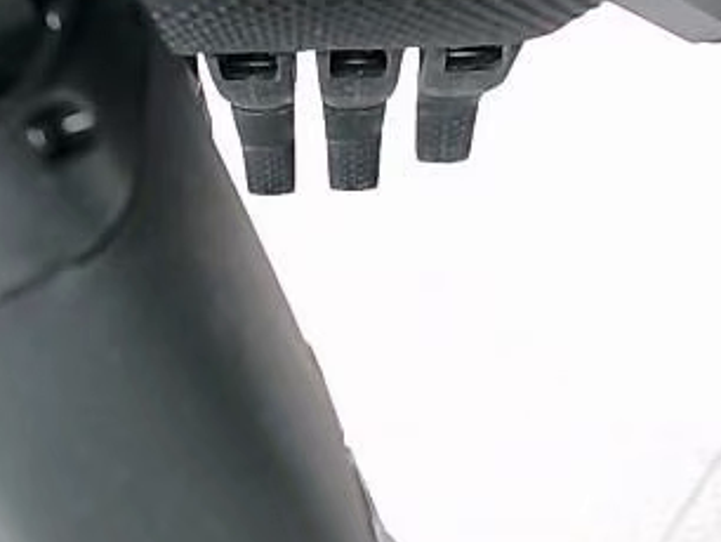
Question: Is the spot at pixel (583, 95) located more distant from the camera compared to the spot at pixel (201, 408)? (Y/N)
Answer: Y.

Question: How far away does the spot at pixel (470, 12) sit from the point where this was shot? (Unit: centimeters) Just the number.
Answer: 8.0

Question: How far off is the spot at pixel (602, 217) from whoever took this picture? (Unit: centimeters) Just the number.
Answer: 51.7

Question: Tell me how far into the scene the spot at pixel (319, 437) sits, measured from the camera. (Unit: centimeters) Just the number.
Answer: 7.1

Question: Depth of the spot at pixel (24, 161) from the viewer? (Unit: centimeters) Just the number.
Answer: 4.7

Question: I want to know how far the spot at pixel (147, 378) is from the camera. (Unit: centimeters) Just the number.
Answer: 5.6

